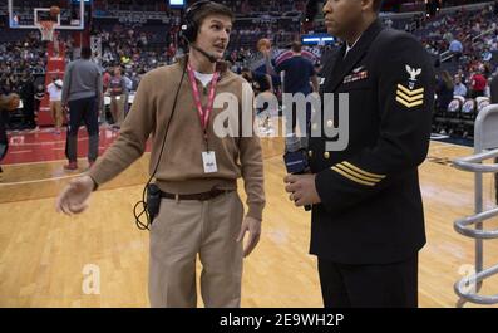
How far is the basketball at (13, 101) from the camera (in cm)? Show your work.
Opposite edges: (14, 92), (14, 109)
Real span ~ 19.5 cm
Span in the image = 109 - 92 = 17 px
Focal length ~ 520 px
Depth = focal length * real span / span in the image = 520 * 19.5 / 17 = 596.5 cm
